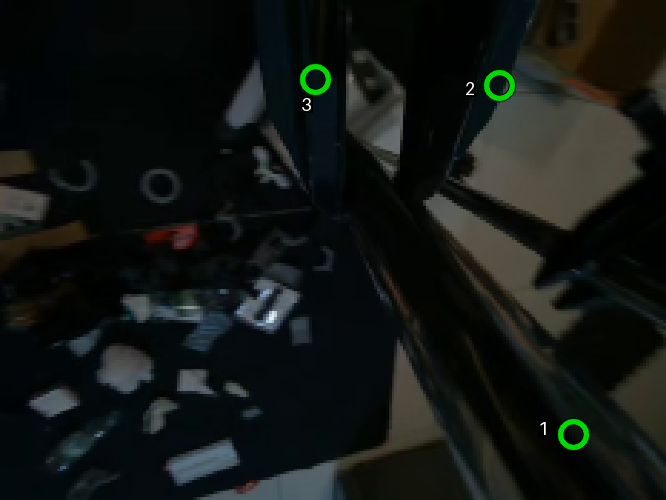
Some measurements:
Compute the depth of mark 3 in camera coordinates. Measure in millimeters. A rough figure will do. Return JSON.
{"result_mm": 65}

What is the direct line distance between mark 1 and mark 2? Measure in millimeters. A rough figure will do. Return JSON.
{"result_mm": 57}

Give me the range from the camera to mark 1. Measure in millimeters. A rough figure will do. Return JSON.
{"result_mm": 62}

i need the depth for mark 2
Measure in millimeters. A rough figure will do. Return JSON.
{"result_mm": 69}

